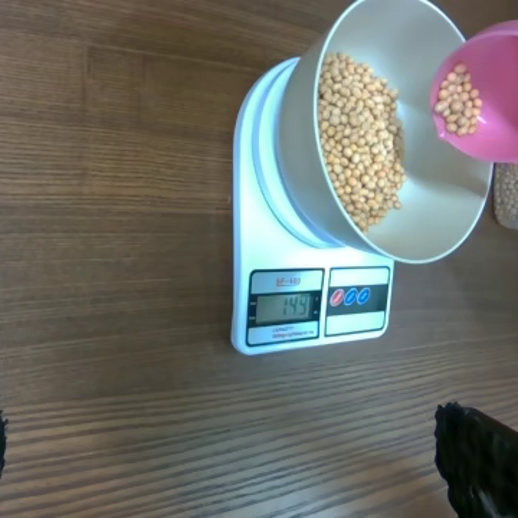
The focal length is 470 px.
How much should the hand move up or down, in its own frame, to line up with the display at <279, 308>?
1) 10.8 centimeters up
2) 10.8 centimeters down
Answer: 2
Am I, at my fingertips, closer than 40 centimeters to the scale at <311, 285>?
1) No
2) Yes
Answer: 2
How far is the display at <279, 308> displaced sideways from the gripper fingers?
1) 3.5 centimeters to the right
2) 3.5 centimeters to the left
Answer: 1
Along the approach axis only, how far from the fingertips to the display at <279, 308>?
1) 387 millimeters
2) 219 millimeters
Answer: 2
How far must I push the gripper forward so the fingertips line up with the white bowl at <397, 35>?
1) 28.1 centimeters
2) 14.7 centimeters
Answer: 1
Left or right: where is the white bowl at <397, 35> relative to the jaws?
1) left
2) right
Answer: 2
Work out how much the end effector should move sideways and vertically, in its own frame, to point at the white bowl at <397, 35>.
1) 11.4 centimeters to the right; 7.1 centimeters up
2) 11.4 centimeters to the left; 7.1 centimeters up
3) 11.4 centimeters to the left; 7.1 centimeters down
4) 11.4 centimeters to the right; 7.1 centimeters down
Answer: 1
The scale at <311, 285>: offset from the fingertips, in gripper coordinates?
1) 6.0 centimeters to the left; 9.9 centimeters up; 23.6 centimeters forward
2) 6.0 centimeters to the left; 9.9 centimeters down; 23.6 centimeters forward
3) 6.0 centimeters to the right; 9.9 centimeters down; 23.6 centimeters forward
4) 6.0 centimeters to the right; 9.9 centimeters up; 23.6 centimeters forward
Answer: 3
